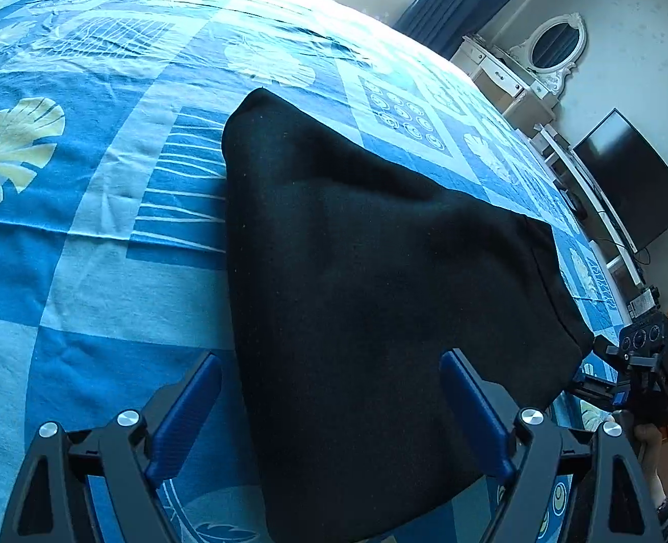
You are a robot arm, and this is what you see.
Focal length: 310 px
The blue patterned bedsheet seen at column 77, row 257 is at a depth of 12.1 centimeters.
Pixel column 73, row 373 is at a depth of 9.5 centimeters.
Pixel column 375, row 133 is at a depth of 33.5 centimeters.
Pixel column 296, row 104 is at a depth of 29.1 centimeters.
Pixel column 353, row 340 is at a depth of 14.4 centimeters.
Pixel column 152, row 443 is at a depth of 6.1 centimeters.
